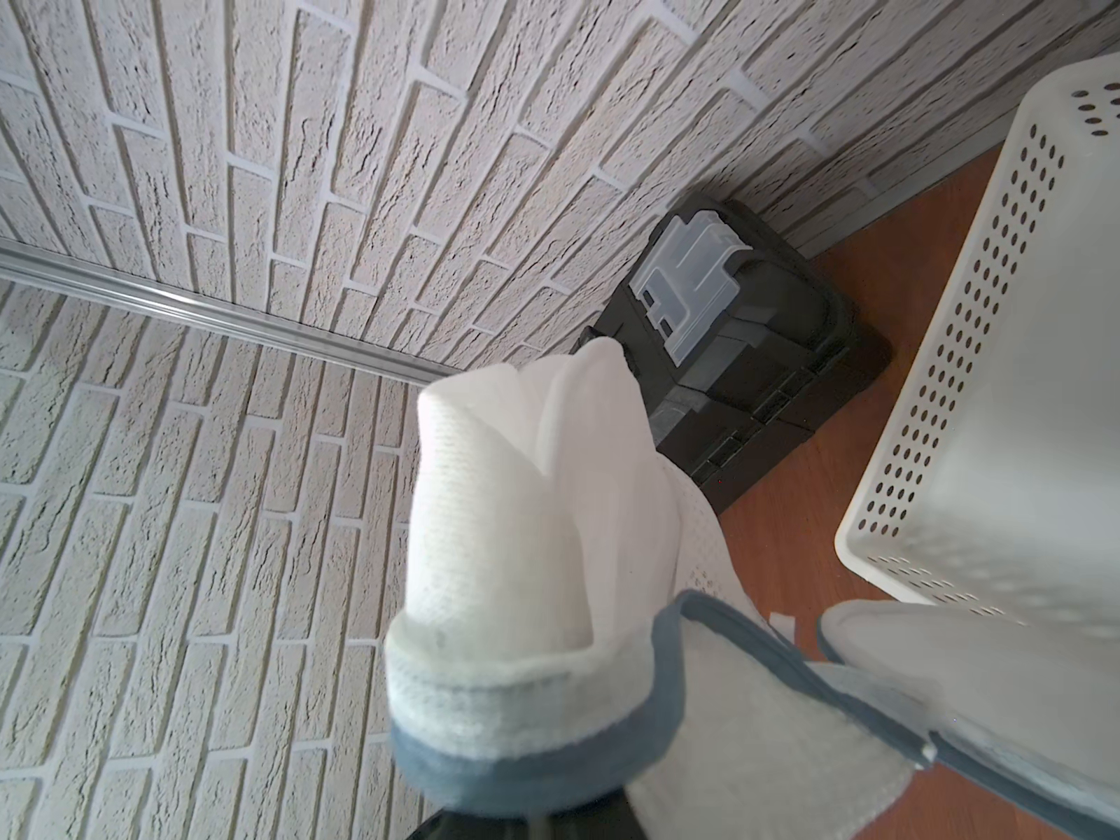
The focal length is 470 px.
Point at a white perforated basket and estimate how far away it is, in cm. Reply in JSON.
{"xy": [1043, 502], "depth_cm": 32.7}
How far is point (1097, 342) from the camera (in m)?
0.319
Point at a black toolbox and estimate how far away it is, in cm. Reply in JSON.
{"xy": [744, 339], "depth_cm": 37.8}
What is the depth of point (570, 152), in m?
0.472
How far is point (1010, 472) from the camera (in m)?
0.344
